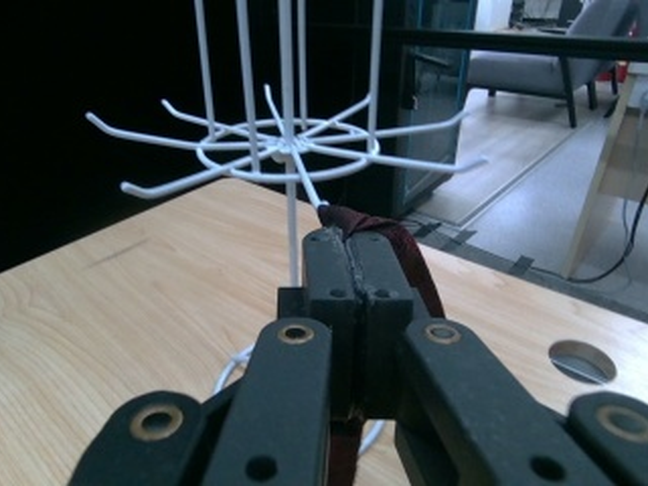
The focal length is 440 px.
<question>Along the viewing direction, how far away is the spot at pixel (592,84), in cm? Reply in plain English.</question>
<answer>The range from the camera to the spot at pixel (592,84) is 325.4 centimetres.</answer>
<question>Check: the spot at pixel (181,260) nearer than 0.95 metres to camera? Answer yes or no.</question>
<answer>Yes</answer>
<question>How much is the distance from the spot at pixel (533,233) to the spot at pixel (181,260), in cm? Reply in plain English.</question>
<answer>The real-world distance between the spot at pixel (533,233) and the spot at pixel (181,260) is approximately 163.0 centimetres.</answer>
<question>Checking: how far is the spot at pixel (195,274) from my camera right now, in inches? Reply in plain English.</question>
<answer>The distance between the lens and the spot at pixel (195,274) is 19.3 inches.</answer>
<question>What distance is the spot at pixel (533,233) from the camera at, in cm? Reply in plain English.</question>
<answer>From the viewpoint of this photo, the spot at pixel (533,233) is 179.5 centimetres away.</answer>
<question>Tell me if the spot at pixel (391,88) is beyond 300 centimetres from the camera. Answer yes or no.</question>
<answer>No</answer>
